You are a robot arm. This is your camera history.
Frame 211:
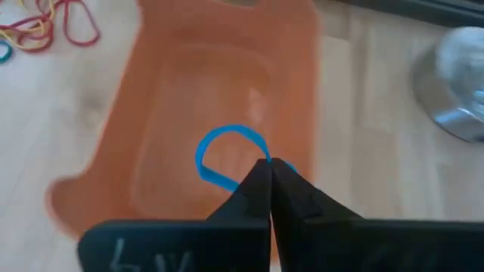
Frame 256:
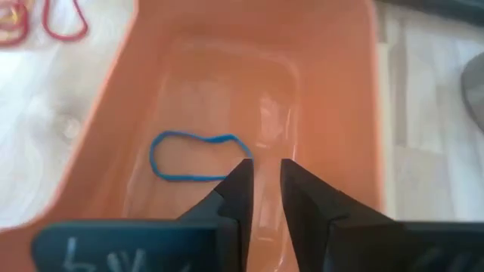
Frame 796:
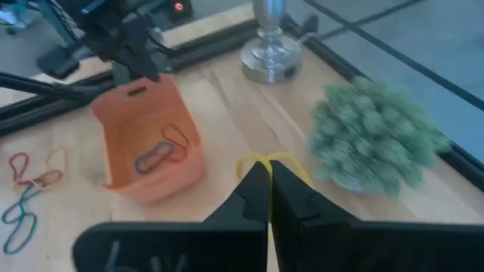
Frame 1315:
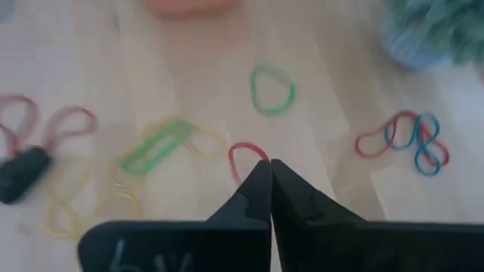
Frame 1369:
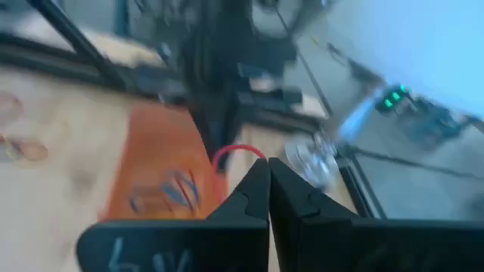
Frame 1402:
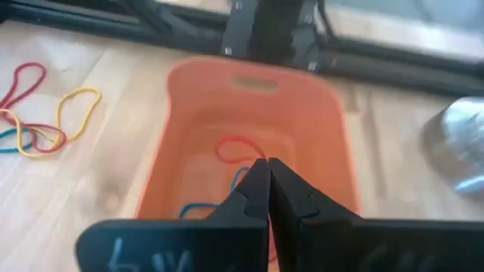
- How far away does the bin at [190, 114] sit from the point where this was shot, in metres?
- around 0.239m
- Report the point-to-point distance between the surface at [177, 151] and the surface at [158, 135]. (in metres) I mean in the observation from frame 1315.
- around 0.025m
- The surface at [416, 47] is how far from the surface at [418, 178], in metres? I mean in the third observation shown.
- around 2.357m
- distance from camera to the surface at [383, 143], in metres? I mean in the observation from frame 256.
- around 0.203m
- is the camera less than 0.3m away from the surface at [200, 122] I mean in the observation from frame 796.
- no
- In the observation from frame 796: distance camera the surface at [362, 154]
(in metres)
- around 0.266m
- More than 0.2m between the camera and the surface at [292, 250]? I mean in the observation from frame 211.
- no
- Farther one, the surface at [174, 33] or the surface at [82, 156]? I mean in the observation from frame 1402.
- the surface at [174, 33]
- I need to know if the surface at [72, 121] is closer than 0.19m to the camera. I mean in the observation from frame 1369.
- no
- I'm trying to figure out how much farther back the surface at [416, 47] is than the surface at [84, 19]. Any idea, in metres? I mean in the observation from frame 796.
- around 1.776m
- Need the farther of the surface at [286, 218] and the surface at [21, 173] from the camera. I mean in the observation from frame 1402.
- the surface at [21, 173]
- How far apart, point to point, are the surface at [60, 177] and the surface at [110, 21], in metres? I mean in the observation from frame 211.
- around 0.163m
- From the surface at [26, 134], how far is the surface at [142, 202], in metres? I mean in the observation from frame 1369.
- around 0.190m
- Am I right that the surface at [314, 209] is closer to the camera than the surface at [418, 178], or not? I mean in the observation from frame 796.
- yes
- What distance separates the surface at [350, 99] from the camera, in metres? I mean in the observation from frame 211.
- around 0.259m
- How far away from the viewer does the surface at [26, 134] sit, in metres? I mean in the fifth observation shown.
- around 0.345m
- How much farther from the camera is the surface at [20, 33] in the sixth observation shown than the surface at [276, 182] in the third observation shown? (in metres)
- 0.225m
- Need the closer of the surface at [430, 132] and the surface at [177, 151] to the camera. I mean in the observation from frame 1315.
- the surface at [177, 151]
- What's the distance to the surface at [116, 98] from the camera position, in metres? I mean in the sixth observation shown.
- around 0.271m
